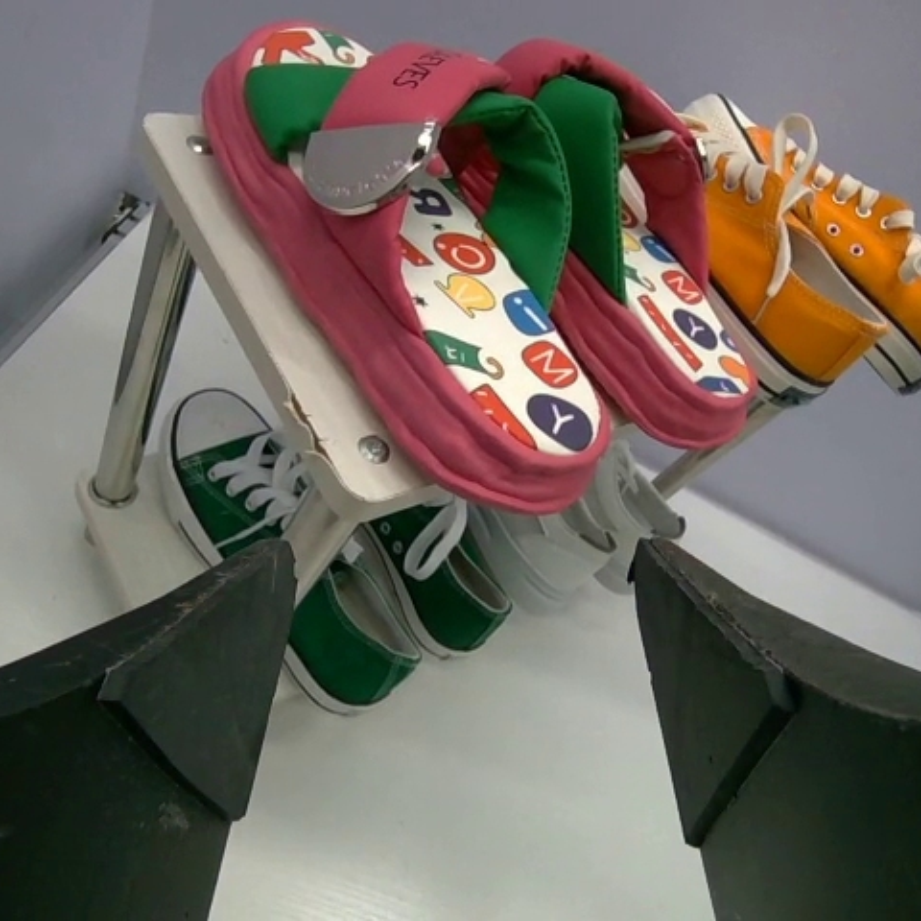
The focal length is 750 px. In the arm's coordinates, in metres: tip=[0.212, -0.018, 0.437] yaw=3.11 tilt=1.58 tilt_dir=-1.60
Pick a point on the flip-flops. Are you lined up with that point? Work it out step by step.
Flip-flops: at (449, 288)
Spot straight below the gripper: (140, 901)
Offset right in the picture: about 0.012 m
Offset up in the picture: about 0.143 m
Picture right, in the arm's axes = (cos(yaw), sin(yaw)) = (cos(3.11), sin(3.11)) = (-1.000, 0.032)
Picture up, in the arm's axes = (-sin(yaw), cos(yaw)) = (-0.032, -1.000)
Move = offset right * picture right + offset up * picture up = 0.012 * (-1.000, 0.032) + 0.143 * (-0.032, -1.000) = (-0.017, -0.143) m
Goal = tip + move = (0.212, -0.018) + (-0.017, -0.143) = (0.195, -0.161) m
Length of the move = sqrt((-0.017)^2 + (-0.143)^2) = 0.144 m
Lined up (within 0.02 m)? 0.144 >= 0.02, so no
